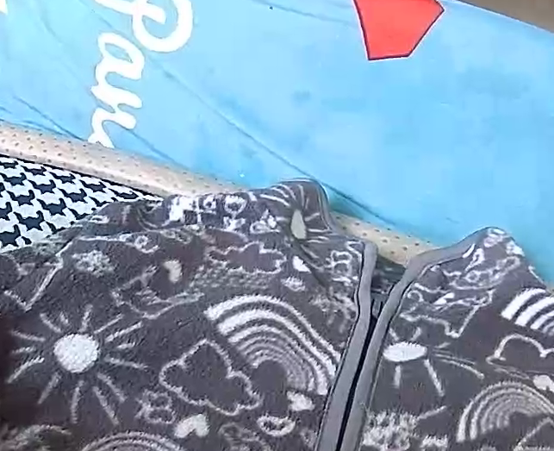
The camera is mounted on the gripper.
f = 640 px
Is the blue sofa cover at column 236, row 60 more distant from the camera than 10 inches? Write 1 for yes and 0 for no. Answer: 1
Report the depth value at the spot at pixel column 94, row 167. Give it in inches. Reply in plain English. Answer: Roughly 16.9 inches from the viewpoint.
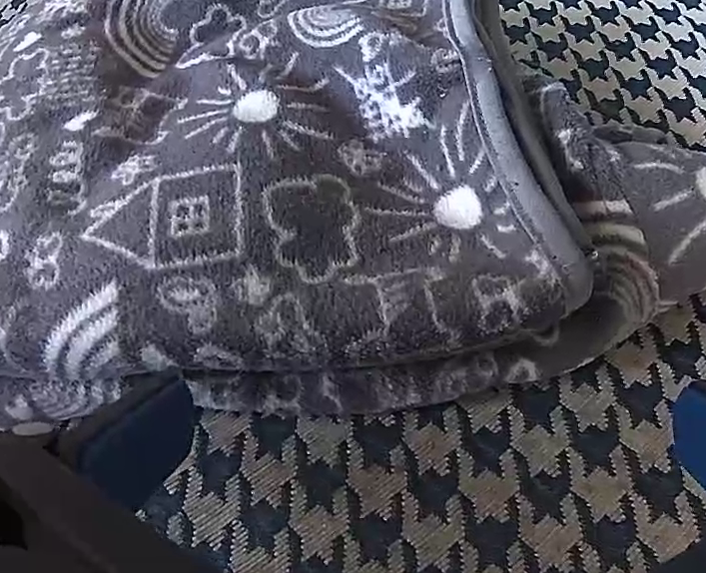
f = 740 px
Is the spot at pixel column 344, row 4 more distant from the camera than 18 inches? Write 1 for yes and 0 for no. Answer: 0
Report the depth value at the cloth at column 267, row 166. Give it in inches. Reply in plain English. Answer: Roughly 9.1 inches from the viewpoint.
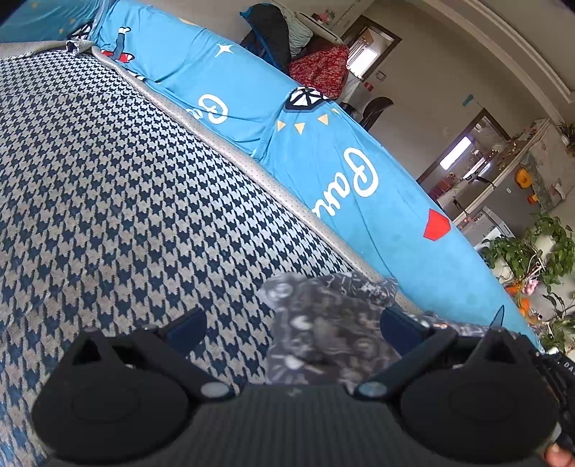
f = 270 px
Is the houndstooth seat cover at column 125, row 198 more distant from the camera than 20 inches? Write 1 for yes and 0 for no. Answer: 0
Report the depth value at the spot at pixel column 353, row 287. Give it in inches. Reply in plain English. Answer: Roughly 14.2 inches from the viewpoint.
